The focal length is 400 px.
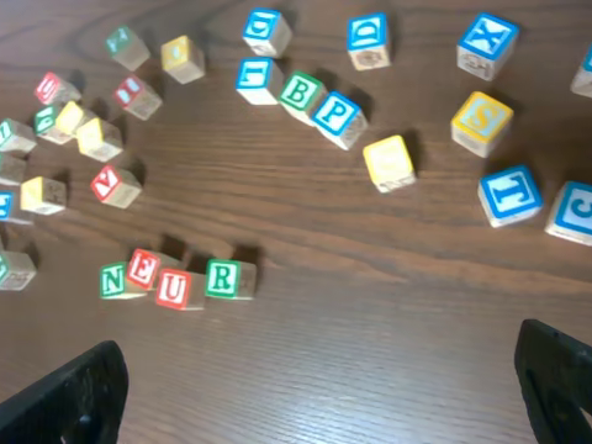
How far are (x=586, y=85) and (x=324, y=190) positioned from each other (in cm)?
20.2

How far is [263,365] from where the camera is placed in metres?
0.33

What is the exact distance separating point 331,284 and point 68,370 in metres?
0.25

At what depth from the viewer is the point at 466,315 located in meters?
0.28

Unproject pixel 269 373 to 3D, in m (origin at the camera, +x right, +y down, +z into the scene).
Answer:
(-0.021, 0.122, 0.325)

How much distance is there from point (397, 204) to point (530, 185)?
0.09 meters

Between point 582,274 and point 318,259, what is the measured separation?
18.6cm

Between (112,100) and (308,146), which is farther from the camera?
(112,100)

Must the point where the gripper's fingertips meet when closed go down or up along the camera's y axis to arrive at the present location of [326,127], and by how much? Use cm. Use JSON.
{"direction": "up", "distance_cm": 10.9}

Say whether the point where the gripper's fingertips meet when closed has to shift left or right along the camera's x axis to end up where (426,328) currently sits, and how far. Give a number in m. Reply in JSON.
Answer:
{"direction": "right", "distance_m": 0.092}

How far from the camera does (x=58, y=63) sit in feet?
1.67

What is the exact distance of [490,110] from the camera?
0.27 metres

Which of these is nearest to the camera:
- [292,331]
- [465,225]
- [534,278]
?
[534,278]

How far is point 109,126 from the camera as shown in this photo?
0.43 meters

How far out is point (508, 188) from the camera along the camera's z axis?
0.844 ft

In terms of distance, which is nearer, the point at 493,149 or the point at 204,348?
the point at 493,149

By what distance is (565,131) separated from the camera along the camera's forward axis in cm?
27.8

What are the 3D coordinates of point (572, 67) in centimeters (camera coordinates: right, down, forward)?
(20.4, -11.4, 28.5)

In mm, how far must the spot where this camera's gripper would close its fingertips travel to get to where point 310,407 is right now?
239

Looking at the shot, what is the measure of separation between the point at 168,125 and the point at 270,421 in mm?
300

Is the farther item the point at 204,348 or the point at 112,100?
the point at 112,100

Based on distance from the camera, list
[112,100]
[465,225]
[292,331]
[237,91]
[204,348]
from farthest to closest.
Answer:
1. [112,100]
2. [237,91]
3. [204,348]
4. [292,331]
5. [465,225]

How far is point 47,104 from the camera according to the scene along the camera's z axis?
0.46 meters

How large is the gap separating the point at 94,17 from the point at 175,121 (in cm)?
21.5

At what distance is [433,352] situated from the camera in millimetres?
283

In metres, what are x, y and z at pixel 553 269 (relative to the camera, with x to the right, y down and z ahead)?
(0.175, 0.032, 0.265)

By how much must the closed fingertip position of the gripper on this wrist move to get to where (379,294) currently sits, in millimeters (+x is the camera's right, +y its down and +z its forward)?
(61, 21, 210)
